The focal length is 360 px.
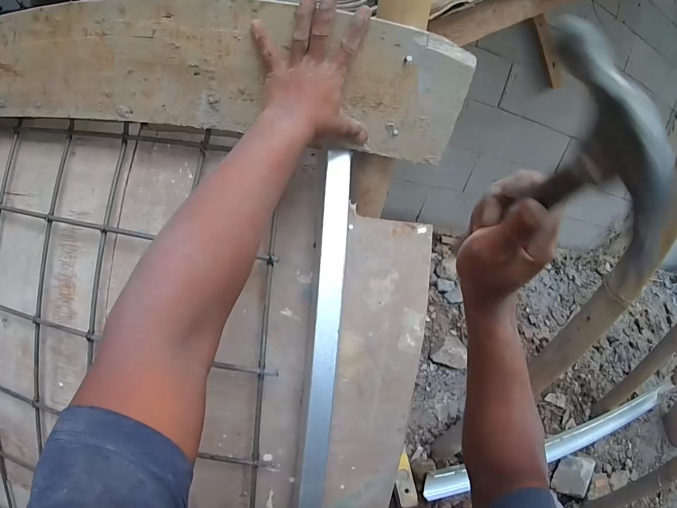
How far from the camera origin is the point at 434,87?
413 mm

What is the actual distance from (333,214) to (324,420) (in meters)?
0.268

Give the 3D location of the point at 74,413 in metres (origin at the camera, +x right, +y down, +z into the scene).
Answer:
(-0.146, 0.095, 0.150)

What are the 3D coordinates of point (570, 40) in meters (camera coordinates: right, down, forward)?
(0.116, -0.099, 0.124)

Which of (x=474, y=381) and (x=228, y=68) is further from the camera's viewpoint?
(x=228, y=68)

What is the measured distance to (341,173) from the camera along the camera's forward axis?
1.558ft

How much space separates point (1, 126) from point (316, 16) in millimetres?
603

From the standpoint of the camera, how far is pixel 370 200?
0.563m

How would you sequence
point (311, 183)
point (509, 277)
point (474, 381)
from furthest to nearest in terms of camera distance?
1. point (311, 183)
2. point (474, 381)
3. point (509, 277)

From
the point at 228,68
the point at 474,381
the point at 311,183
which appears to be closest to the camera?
the point at 474,381

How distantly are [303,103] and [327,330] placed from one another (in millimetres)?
272

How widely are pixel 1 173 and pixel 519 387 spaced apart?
790 mm

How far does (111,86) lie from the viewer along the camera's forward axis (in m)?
0.372

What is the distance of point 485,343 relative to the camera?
296 millimetres

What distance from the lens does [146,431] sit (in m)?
0.162

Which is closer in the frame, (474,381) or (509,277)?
(509,277)

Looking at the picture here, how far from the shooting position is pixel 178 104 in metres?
0.405

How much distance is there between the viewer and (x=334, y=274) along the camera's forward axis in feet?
1.506

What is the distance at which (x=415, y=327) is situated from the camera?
55.0 centimetres

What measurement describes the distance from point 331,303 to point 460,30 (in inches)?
16.54

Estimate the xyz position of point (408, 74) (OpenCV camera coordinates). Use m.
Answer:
(0.091, -0.218, 0.399)

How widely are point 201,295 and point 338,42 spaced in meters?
0.310
